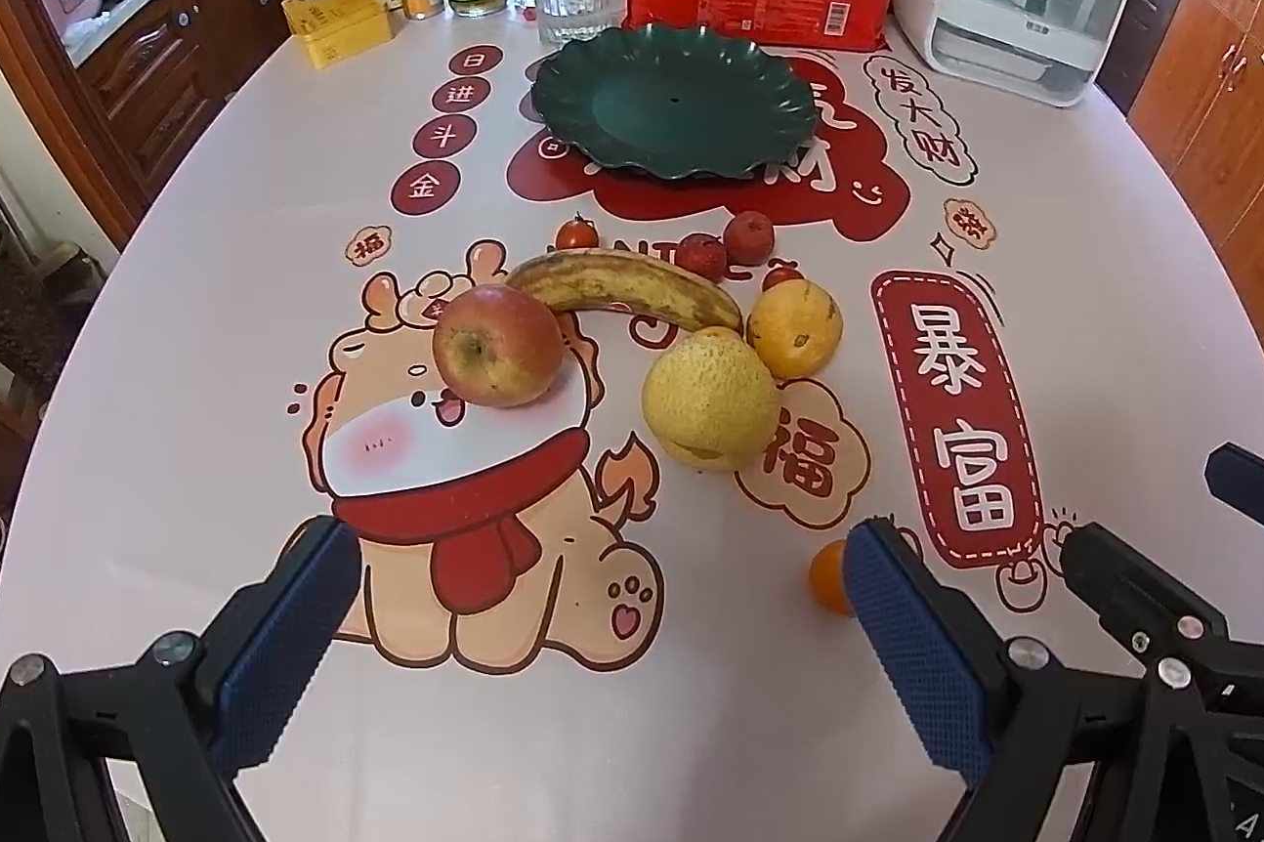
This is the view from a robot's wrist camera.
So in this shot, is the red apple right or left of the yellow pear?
left
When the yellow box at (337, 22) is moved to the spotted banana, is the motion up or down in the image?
down
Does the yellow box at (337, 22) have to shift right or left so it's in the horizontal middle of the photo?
right
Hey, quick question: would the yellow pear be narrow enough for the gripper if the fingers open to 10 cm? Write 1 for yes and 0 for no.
1
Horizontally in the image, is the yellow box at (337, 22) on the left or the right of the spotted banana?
left
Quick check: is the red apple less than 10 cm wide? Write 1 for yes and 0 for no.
1
